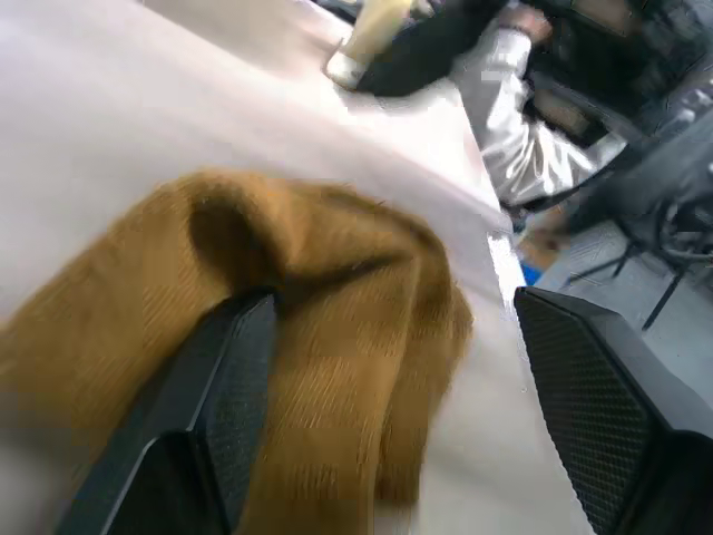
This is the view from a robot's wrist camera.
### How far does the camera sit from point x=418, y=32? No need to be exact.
150 millimeters

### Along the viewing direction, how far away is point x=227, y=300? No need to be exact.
89 millimeters

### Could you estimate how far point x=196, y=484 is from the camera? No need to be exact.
60 millimeters

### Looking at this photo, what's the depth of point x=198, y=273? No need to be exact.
85 millimeters

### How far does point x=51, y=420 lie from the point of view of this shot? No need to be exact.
71 millimeters

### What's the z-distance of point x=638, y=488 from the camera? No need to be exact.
61 millimeters

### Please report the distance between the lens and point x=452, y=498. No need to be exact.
104 millimeters

